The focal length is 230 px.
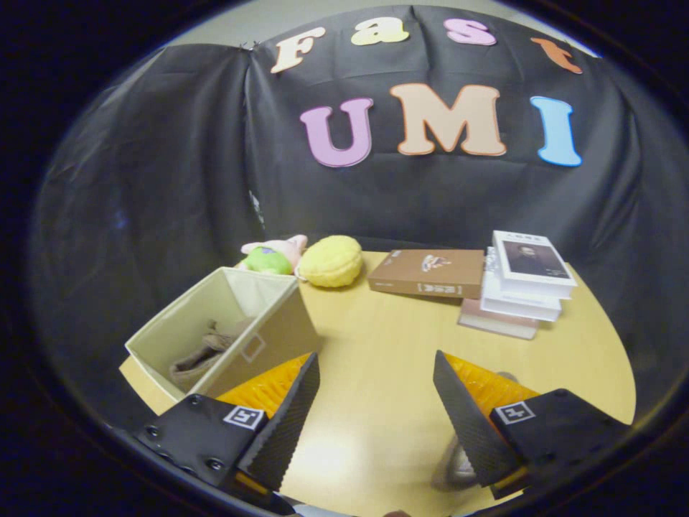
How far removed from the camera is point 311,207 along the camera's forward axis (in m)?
0.973

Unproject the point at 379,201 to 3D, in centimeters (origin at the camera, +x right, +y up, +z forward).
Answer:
(12.3, 24.2, 83.7)

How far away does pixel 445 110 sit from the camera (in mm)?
566

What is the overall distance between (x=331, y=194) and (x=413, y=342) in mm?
718

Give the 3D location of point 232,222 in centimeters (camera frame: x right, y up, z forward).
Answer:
(-50.5, 18.3, 96.6)

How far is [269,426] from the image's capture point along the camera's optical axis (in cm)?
6.5

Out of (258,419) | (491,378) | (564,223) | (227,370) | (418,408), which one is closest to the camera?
(258,419)

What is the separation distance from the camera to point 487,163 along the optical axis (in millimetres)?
594

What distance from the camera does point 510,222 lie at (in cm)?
64.4

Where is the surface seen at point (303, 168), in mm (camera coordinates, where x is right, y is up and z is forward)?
(-178, 424, 902)

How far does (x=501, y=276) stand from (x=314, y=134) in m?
0.856

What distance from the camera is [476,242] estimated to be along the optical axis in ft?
2.420

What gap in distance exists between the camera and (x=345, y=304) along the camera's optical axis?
1.709ft

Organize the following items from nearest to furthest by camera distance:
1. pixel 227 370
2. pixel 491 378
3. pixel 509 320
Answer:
pixel 491 378 → pixel 227 370 → pixel 509 320

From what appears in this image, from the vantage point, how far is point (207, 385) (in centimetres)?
18.0

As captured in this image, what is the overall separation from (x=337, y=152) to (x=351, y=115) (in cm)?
17.7

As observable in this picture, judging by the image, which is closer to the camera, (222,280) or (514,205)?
(222,280)

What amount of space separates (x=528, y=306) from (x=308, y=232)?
90.3 centimetres

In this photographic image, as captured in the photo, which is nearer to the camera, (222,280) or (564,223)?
(222,280)

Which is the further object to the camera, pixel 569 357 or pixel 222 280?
pixel 222 280

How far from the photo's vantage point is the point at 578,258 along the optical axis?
539 millimetres

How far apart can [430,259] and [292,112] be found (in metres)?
0.873

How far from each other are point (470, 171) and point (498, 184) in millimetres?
107
